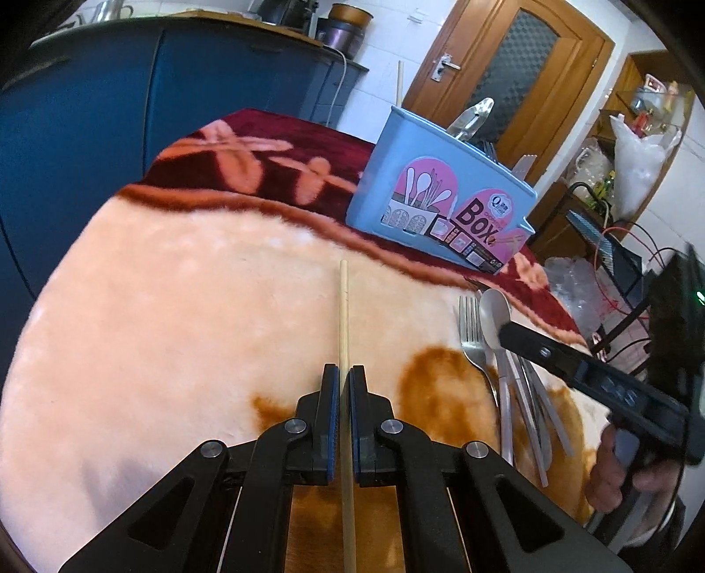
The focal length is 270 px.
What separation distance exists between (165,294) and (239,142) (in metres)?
0.232

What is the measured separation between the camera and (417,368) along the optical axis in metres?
0.150

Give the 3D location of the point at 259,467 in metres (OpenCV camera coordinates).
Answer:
(-0.023, 0.044, 0.060)

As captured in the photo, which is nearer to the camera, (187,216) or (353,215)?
(187,216)

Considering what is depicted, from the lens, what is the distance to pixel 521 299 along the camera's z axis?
0.267 metres

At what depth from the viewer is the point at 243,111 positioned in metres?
0.349

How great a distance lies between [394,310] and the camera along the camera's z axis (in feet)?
0.567

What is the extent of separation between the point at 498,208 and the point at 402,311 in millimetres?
140

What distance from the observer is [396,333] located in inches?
6.36

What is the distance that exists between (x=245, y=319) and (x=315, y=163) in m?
0.229

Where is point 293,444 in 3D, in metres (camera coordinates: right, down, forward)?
(-0.016, 0.043, 0.073)

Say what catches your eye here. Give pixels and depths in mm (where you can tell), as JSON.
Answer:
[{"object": "spoon", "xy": [495, 315], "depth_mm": 191}, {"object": "single wooden chopstick", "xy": [344, 318], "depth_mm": 148}, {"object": "blanket", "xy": [176, 309], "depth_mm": 117}, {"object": "wooden door", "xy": [498, 71]}]

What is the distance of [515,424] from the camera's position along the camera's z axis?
148 mm

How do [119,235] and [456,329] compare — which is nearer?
[119,235]

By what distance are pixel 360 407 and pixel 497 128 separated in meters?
1.557

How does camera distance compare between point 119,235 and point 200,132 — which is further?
point 200,132

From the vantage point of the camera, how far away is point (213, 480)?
0.176 feet

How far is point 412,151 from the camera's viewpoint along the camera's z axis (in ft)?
0.576
